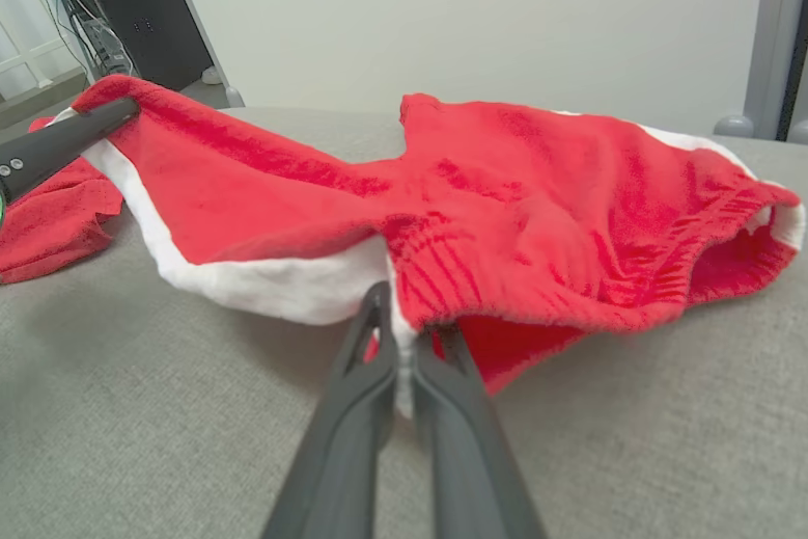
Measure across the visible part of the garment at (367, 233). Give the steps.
True size ≈ 28.0 cm
Edges: (129, 207), (774, 278)
Apparent size = √((774 - 129)² + (278 - 207)²) = 649 px
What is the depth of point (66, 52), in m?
2.563
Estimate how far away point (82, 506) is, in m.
0.199
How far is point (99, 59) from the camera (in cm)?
190.2
